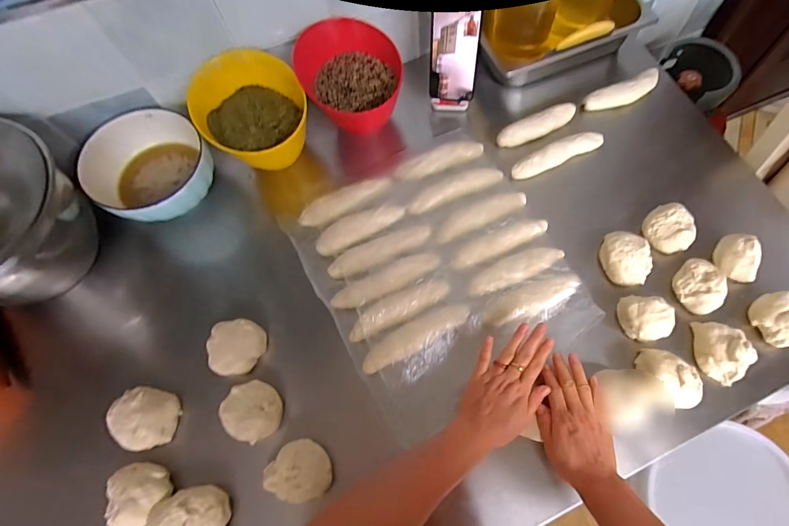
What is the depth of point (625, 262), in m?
0.57
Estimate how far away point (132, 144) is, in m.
0.55
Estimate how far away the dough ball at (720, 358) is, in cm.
53.1
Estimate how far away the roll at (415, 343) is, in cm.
54.2
